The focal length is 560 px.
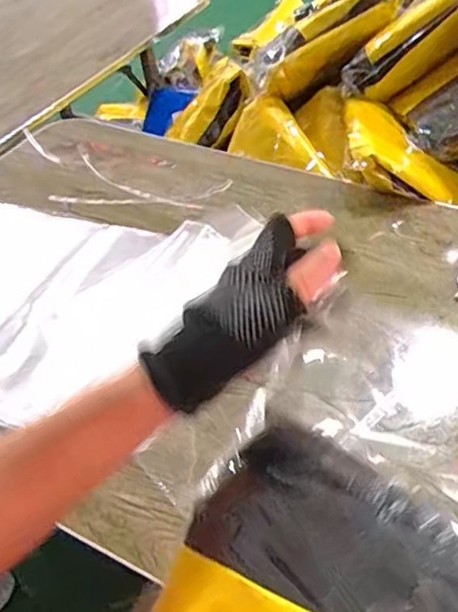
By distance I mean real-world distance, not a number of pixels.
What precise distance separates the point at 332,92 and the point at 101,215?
46.0 cm

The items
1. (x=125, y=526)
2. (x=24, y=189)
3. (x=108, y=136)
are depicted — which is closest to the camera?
(x=125, y=526)

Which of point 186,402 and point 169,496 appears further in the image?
point 169,496

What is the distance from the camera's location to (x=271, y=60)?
96.5cm

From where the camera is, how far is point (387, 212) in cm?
78.4

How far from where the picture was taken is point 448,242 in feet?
2.355

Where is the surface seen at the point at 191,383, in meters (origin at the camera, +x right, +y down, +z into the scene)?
(-0.020, 0.045, 0.323)

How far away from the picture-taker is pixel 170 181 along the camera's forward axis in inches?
35.75

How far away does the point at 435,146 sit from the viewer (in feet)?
2.727

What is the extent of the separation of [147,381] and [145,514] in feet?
0.822

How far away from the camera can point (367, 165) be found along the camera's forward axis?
774 mm

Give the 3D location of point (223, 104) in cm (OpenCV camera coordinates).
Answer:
(-0.6, -37.8, 107.6)

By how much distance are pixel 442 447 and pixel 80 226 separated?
577 mm

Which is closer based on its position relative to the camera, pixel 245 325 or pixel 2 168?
pixel 245 325

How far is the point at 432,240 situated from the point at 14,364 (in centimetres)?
53.5

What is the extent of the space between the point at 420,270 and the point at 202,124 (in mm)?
588

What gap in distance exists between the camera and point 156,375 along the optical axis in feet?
1.049

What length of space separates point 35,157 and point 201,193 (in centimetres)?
32.9

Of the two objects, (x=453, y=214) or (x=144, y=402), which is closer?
(x=144, y=402)

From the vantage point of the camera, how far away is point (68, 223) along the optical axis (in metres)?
0.833

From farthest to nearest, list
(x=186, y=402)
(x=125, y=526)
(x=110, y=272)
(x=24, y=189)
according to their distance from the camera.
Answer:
(x=24, y=189), (x=110, y=272), (x=125, y=526), (x=186, y=402)

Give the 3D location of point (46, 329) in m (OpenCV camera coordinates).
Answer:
(-0.211, 0.029, 0.680)

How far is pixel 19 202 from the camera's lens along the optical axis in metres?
0.896
